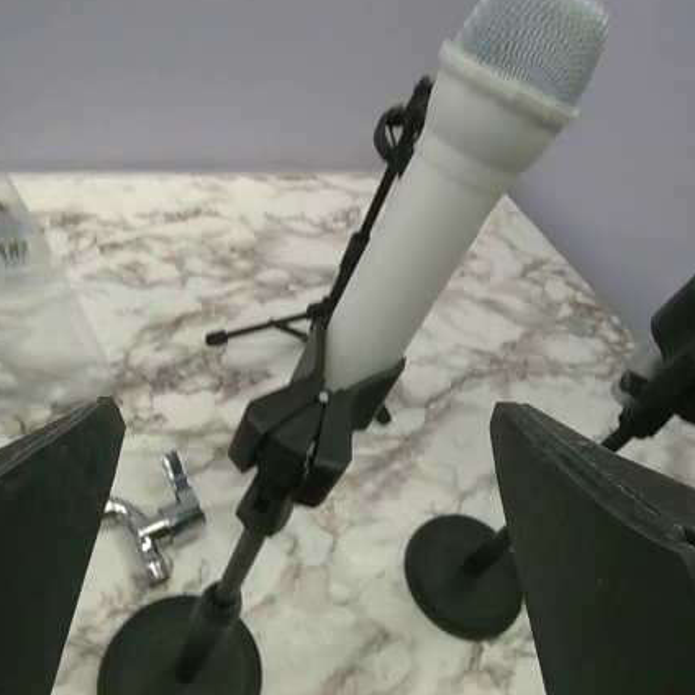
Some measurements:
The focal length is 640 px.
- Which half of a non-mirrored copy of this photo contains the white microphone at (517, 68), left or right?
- right
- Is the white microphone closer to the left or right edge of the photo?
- right
